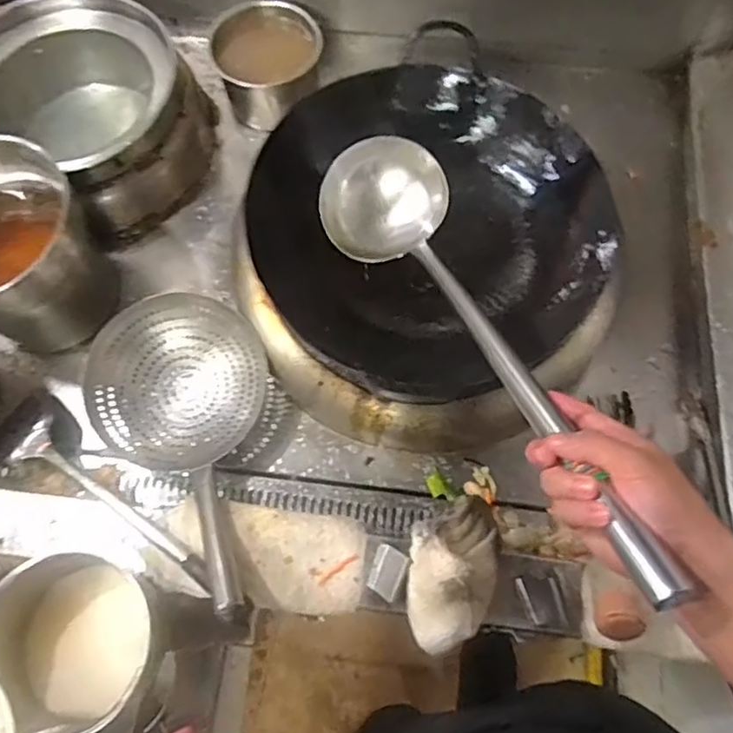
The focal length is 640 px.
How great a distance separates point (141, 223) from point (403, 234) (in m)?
0.448

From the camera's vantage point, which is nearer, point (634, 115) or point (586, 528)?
point (586, 528)

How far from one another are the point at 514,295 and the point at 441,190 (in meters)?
0.156

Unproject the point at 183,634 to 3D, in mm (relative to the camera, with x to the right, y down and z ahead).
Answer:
(-380, 555, 1351)

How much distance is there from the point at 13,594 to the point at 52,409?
28.2 cm

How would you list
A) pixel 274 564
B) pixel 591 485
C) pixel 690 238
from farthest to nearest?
pixel 690 238 > pixel 274 564 > pixel 591 485

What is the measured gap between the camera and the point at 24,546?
0.794 meters

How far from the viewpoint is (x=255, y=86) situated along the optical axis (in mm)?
1004

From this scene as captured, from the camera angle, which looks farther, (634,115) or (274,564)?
(634,115)

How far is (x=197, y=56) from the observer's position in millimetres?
1106

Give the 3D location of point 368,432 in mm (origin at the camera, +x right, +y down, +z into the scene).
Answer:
(2, 85, 843)

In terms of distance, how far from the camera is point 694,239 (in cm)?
94.9

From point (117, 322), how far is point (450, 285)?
47.5 cm

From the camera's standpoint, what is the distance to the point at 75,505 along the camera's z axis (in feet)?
2.727

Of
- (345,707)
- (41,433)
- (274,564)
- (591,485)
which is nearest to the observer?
(591,485)

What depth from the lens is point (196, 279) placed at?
99.9 cm

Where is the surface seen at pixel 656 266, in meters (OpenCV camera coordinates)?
(0.428, -0.149, 0.955)

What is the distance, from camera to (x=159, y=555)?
0.773m

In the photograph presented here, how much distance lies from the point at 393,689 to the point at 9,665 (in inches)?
38.09

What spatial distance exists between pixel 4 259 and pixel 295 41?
54.9cm

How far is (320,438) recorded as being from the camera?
2.944ft

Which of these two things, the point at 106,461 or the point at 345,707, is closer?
the point at 106,461

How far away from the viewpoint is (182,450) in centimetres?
88.5
